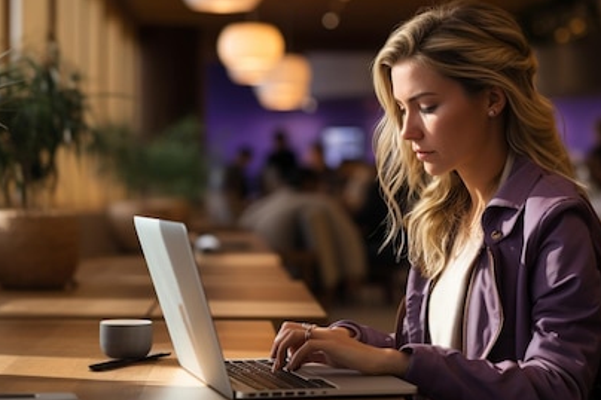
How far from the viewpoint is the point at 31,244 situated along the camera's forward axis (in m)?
3.44

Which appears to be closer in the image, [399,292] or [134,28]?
[399,292]

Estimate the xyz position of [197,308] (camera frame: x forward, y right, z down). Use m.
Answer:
(1.71, -0.14, 0.15)

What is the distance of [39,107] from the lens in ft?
12.2

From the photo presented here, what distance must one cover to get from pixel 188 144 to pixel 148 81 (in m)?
4.31

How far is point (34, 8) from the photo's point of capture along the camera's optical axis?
7.52m

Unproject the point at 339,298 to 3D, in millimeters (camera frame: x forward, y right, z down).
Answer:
(10745, 337, 839)

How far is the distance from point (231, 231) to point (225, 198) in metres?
5.05

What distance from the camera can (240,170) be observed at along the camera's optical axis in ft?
55.0

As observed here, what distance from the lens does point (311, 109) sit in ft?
72.5

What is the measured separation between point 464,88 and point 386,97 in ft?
0.93

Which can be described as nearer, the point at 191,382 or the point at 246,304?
the point at 191,382

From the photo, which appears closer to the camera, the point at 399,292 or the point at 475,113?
the point at 475,113

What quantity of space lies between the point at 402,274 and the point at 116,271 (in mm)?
6923

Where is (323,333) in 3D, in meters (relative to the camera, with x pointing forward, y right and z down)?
(1.84, 0.03, 0.20)

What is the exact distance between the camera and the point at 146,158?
8782 mm

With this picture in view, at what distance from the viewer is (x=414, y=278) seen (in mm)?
2326

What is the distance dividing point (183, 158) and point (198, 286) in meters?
7.34

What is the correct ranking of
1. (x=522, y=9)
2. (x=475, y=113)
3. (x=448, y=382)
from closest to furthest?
(x=448, y=382), (x=475, y=113), (x=522, y=9)

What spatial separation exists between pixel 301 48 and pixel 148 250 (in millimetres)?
16249

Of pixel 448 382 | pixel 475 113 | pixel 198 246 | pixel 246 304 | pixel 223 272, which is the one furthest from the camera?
pixel 198 246

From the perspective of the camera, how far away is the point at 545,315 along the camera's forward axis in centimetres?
183

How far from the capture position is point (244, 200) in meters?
16.7
